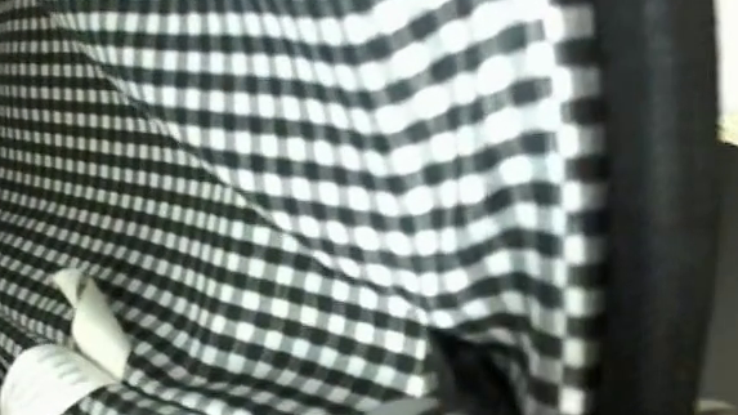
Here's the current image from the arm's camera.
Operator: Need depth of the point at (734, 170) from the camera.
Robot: Roughly 38.7 cm.
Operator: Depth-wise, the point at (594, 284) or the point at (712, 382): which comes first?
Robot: The point at (594, 284).
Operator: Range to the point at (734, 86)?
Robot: Roughly 38.1 cm.
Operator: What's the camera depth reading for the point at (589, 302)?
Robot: Roughly 12.8 cm.
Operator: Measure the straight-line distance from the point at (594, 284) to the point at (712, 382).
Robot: Roughly 4.2 cm.
